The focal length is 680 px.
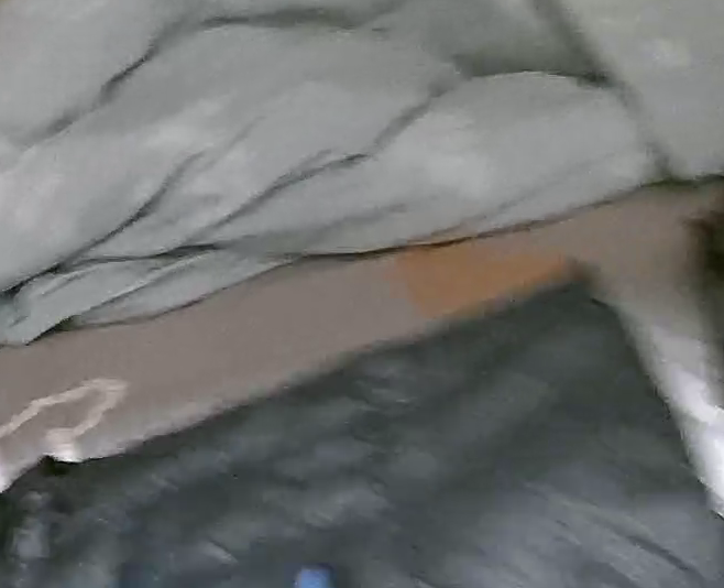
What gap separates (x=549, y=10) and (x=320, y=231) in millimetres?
339

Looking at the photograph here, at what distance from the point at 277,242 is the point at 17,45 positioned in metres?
0.344

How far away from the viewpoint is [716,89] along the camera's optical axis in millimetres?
541

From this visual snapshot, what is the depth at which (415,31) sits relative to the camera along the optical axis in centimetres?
66.8

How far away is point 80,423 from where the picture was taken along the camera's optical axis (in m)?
0.436

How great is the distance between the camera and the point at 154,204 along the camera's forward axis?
1.679ft

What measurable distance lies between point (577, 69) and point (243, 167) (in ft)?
1.096

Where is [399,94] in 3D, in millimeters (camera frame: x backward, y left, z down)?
(-527, -34, -160)

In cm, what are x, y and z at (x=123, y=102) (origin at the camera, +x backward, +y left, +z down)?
(-55.7, 20.2, -17.5)

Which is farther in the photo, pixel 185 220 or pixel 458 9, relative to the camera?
pixel 458 9

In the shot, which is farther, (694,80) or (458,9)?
(458,9)

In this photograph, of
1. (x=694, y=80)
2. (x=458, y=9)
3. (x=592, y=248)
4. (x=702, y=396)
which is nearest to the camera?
(x=702, y=396)

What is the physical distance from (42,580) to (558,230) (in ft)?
1.409

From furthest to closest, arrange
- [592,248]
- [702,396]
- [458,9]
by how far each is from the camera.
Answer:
[458,9] → [592,248] → [702,396]

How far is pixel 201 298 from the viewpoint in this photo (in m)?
0.549

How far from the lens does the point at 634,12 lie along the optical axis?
1.865 ft

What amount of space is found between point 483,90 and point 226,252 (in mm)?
255

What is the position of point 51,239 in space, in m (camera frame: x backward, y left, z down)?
(-0.522, 0.256, -0.052)

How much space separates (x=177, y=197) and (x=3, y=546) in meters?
0.313

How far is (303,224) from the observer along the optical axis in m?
0.510

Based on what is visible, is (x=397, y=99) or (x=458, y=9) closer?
(x=397, y=99)

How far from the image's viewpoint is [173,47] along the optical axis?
0.611 metres

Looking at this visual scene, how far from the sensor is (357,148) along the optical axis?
1.638 feet
